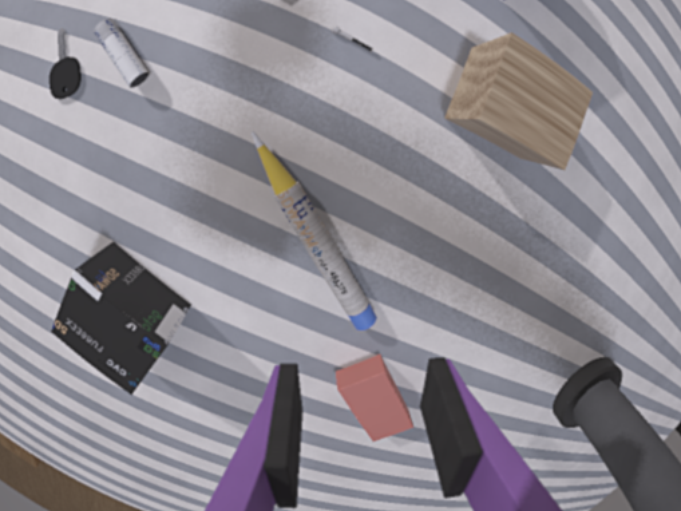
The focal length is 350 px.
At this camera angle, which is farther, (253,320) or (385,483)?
(385,483)

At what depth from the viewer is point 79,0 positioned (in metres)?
0.14

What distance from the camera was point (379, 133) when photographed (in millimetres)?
193

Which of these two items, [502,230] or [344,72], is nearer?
[344,72]

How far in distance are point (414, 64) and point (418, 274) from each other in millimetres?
134

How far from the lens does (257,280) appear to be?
22.3cm

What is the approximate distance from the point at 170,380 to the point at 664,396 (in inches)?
26.56

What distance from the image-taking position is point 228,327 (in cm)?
23.4

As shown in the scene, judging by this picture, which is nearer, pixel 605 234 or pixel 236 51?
pixel 236 51

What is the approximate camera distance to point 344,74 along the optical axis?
0.18 metres

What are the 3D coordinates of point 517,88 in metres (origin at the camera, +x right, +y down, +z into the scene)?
(0.087, -0.082, 0.142)

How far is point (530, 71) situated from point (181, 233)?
22.2 centimetres

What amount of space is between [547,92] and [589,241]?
0.485 ft

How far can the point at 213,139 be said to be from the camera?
0.19 meters

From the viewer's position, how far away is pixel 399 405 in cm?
24.6

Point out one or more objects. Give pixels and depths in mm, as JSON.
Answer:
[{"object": "key", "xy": [64, 72], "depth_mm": 155}, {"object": "marker", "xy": [316, 240], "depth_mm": 198}, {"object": "battery", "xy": [121, 52], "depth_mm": 149}, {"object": "box", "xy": [118, 316], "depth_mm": 170}, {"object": "block", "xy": [373, 397], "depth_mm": 241}, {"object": "bolt", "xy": [351, 38], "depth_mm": 168}]

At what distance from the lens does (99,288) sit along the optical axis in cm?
16.6

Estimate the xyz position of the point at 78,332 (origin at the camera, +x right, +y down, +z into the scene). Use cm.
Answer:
(-16.6, 4.9, 17.2)
